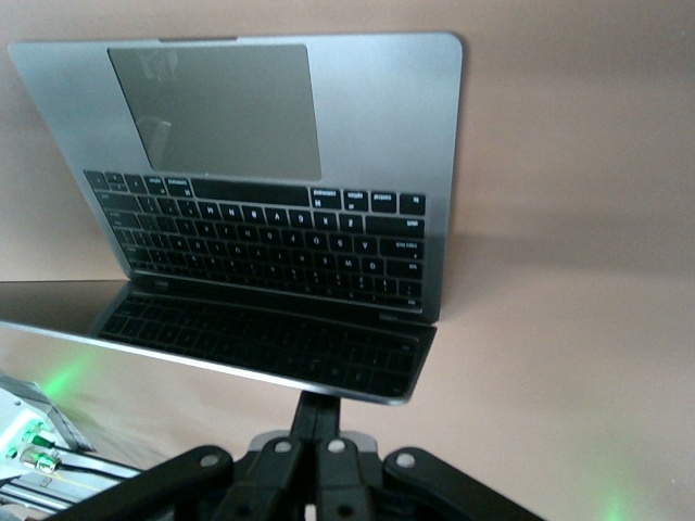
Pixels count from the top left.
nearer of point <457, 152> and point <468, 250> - Point <457, 152>.
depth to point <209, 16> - 0.24 metres.
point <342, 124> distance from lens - 0.25 metres.
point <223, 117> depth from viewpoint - 0.27 metres.
